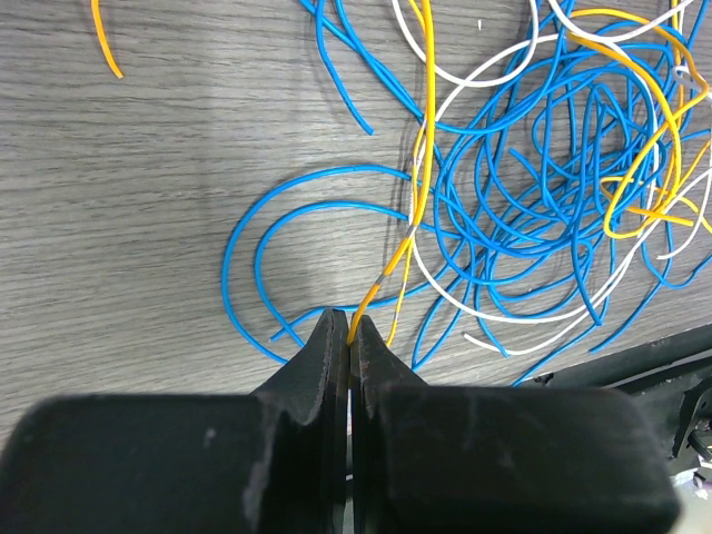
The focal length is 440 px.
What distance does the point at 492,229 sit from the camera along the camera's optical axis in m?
0.19

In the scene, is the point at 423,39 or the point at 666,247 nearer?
the point at 423,39

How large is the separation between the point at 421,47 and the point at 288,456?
149mm

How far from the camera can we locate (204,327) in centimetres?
15.4

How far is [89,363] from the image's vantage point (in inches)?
5.57

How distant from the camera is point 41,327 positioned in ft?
0.43

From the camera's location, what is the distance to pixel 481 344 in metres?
0.21

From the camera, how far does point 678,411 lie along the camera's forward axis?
0.34 metres

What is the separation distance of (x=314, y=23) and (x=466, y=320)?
5.53 inches

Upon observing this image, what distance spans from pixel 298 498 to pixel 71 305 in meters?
0.12

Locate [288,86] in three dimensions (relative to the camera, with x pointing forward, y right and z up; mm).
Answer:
(138, -22, 58)

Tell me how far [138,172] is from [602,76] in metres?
0.19

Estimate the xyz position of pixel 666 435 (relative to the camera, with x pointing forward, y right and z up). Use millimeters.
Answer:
(347, 249, -134)

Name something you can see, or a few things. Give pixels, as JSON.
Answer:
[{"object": "orange cable", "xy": [385, 274]}]

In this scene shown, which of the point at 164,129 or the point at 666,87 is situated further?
the point at 666,87

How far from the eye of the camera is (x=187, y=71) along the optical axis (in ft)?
0.41

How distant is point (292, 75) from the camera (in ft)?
0.45

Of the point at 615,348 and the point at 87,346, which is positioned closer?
the point at 87,346
